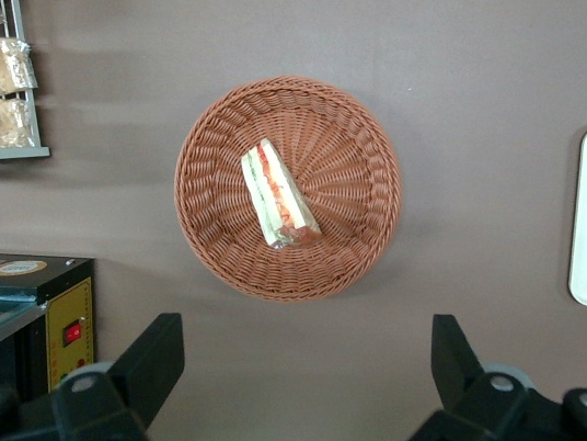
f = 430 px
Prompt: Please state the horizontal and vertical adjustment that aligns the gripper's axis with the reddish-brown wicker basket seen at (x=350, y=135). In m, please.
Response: The alignment correction needed for the reddish-brown wicker basket seen at (x=350, y=135) in the gripper frame is 0.026 m to the right and 0.049 m up.

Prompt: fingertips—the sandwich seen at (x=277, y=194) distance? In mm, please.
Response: About 352 mm from the sandwich seen at (x=277, y=194).

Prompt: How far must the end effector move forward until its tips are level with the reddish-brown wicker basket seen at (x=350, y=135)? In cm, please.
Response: 42.8 cm from the fingertips.

